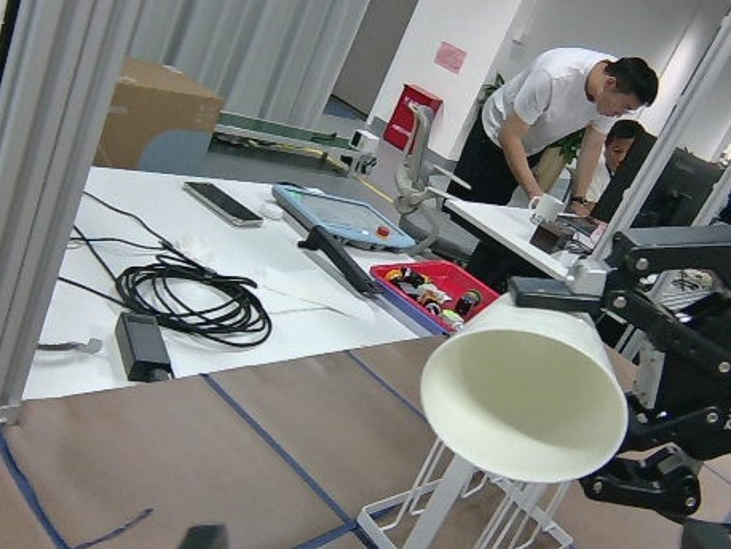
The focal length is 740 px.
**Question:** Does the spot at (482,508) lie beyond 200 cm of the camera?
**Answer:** nope

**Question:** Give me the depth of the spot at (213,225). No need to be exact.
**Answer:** The distance from the camera to the spot at (213,225) is 138 cm.

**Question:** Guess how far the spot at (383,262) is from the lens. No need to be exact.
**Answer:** In this image, the depth of the spot at (383,262) is roughly 152 cm.

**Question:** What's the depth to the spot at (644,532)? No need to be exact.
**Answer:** The distance between the lens and the spot at (644,532) is 90 cm.

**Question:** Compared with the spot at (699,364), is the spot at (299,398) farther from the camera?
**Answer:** yep

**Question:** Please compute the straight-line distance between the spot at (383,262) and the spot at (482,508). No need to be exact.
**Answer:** Going straight from the spot at (383,262) to the spot at (482,508) covers 78 cm.

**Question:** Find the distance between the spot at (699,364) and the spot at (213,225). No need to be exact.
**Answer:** The vector from the spot at (699,364) to the spot at (213,225) has a length of 114 cm.

